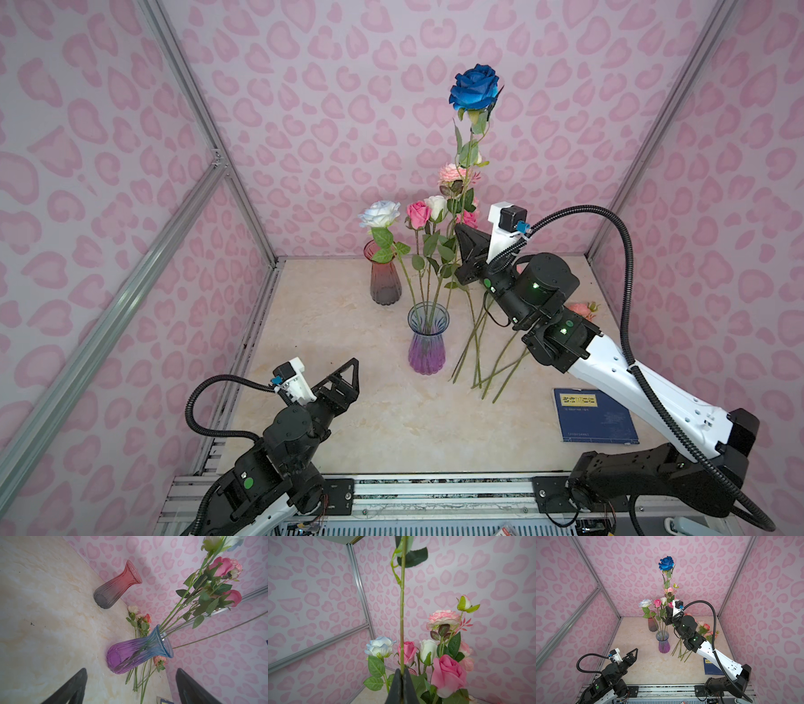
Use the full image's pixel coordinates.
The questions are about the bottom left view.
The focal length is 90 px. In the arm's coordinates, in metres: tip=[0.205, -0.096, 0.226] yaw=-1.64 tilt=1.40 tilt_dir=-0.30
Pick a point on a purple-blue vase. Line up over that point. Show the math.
Purple-blue vase: at (137, 652)
Where the gripper would land: (39, 702)
Gap right in the image ~ 0.161 m
Gap up in the image ~ 0.122 m
Image right, in the arm's axes = (cos(yaw), sin(yaw)) = (cos(-1.64), sin(-1.64)) = (-0.069, -0.998)
Image up, in the arm's axes = (-sin(yaw), cos(yaw)) = (0.998, -0.069)
Move = gap right * image right + gap up * image up = 0.161 * (-0.069, -0.998) + 0.122 * (0.998, -0.069) = (0.111, -0.169) m
New position = tip + move = (0.205, -0.096) + (0.111, -0.169) = (0.316, -0.265) m
Distance to move = sqrt(0.111**2 + (-0.169)**2) = 0.202 m
Lined up before the move (within 0.02 m)? 0.202 >= 0.02, so no
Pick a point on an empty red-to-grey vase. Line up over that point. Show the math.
Empty red-to-grey vase: at (115, 587)
Where the gripper would land: (39, 702)
Gap right in the image ~ 0.028 m
Gap up in the image ~ 0.349 m
Image right, in the arm's axes = (cos(yaw), sin(yaw)) = (cos(-1.64), sin(-1.64)) = (-0.069, -0.998)
Image up, in the arm's axes = (-sin(yaw), cos(yaw)) = (0.998, -0.069)
Move = gap right * image right + gap up * image up = 0.028 * (-0.069, -0.998) + 0.349 * (0.998, -0.069) = (0.346, -0.052) m
New position = tip + move = (0.205, -0.096) + (0.346, -0.052) = (0.551, -0.148) m
Distance to move = sqrt(0.346**2 + (-0.052)**2) = 0.350 m
Lined up before the move (within 0.02 m)? 0.350 >= 0.02, so no
